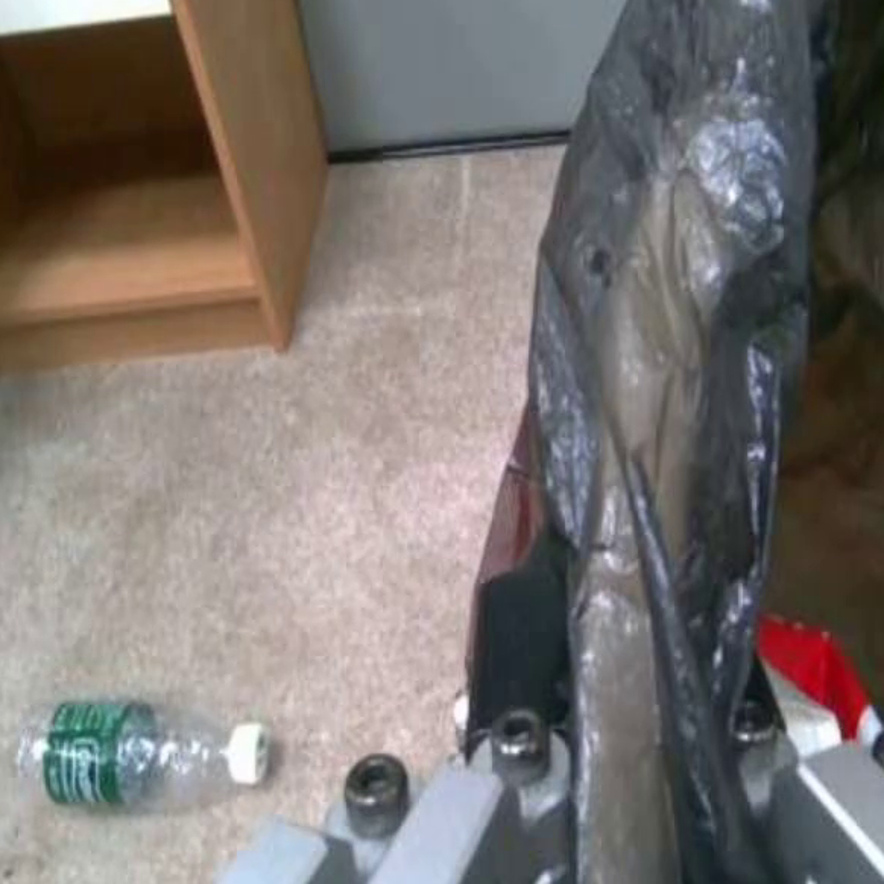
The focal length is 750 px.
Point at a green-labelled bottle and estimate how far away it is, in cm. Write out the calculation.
Pixel: (125, 752)
Opposite edges: (19, 743), (270, 771)
Size in pixels = √((270 - 19)² + (771 - 743)²) = 253 px
Physical size ≈ 20.4 cm
Distance from the camera = focal length × physical size / size in pixels = 750 × 20.4 / 253 = 60.5 cm
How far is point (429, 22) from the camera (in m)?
0.989
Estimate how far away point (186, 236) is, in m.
0.901
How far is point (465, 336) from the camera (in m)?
0.884
